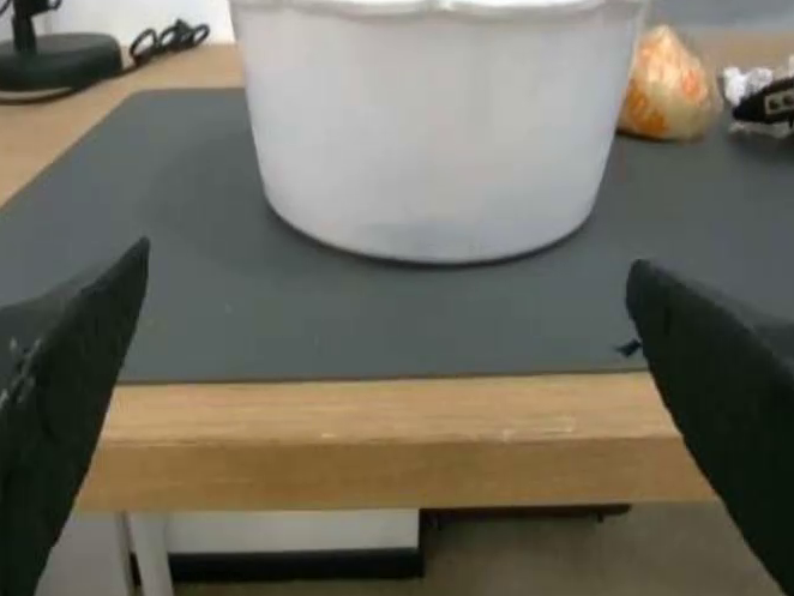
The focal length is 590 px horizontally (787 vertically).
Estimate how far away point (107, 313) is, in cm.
10.4
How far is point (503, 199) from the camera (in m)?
0.24
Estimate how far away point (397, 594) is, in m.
1.07
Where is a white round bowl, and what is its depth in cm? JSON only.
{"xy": [435, 103], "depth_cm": 22.3}
